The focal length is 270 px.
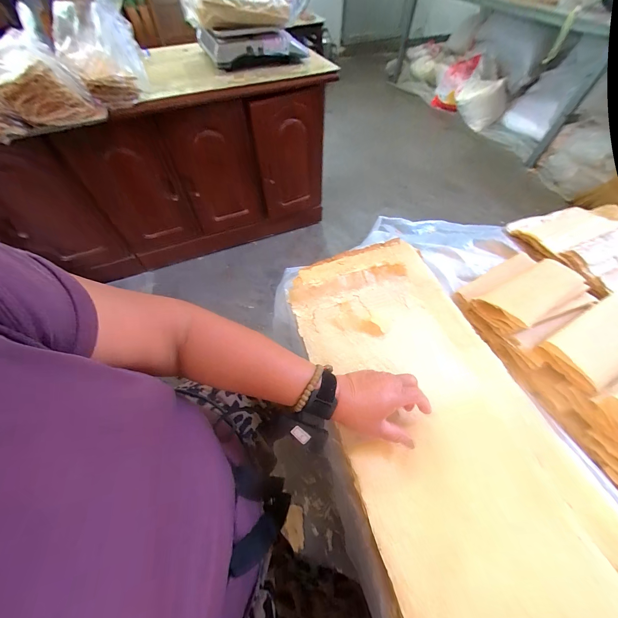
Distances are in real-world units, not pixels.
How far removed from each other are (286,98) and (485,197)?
4.381 feet

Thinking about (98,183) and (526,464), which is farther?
(98,183)

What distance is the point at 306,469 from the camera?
872 mm

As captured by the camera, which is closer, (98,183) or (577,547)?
(577,547)

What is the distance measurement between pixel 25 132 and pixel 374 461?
1.066 m

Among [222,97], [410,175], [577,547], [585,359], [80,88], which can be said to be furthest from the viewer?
[410,175]

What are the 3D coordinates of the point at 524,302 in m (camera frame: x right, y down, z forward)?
(0.448, -0.013, 0.551)

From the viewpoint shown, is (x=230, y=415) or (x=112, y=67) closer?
(x=230, y=415)

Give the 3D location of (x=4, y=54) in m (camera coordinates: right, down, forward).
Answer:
(-0.752, -0.629, 0.656)

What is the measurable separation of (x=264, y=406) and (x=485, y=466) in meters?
0.368

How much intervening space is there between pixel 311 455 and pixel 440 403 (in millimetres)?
617

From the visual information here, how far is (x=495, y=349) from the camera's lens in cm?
54.9

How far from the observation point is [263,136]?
1.052 meters

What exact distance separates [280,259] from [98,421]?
1.230m

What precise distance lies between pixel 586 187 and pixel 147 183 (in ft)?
7.541

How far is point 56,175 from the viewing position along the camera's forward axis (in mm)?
896

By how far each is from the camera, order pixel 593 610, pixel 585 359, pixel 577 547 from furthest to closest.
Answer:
pixel 585 359 > pixel 577 547 > pixel 593 610

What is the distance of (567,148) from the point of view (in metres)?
1.538

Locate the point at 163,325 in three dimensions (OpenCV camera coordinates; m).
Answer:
(-0.161, 0.018, 0.293)

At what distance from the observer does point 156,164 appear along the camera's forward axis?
971 millimetres

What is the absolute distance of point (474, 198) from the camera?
164.3 cm

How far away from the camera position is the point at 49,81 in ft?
2.008

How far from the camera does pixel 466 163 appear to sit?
5.604ft
